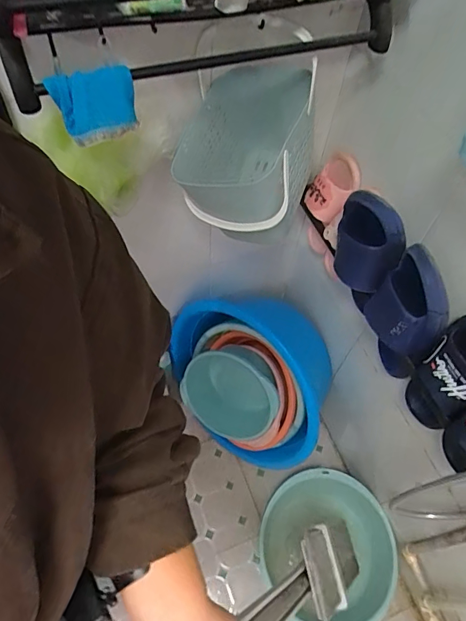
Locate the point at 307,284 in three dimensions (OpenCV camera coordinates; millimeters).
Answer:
(200, -70, 1146)

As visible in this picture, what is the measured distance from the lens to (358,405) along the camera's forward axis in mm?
1113

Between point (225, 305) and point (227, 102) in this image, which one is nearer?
point (227, 102)

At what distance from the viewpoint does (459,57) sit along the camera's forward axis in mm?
610

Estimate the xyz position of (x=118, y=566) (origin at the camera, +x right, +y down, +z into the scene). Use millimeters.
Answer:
(-87, 194, 324)

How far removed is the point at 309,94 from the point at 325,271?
1.622 ft

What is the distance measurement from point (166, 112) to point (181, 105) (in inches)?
1.49

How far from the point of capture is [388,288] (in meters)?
0.726

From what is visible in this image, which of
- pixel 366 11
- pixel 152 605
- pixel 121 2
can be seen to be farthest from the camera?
pixel 366 11

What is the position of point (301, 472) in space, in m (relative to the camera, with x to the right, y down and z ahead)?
(0.198, 0.467, 1.229)

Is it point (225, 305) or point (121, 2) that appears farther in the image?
point (225, 305)

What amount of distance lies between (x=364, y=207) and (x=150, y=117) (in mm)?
361

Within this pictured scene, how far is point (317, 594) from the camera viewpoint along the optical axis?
0.704m

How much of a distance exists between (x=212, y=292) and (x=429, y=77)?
66.8 cm

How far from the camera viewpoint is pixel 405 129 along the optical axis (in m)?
0.836

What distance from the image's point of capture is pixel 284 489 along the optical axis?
48.64 inches

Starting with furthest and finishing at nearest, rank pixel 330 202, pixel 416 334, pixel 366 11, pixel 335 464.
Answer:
pixel 335 464 → pixel 330 202 → pixel 416 334 → pixel 366 11

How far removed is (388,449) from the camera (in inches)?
40.56

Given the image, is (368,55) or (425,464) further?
(425,464)

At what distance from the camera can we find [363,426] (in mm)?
1121

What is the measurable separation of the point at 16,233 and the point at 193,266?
0.910 meters

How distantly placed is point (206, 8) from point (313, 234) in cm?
52.7

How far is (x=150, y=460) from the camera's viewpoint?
33.5cm
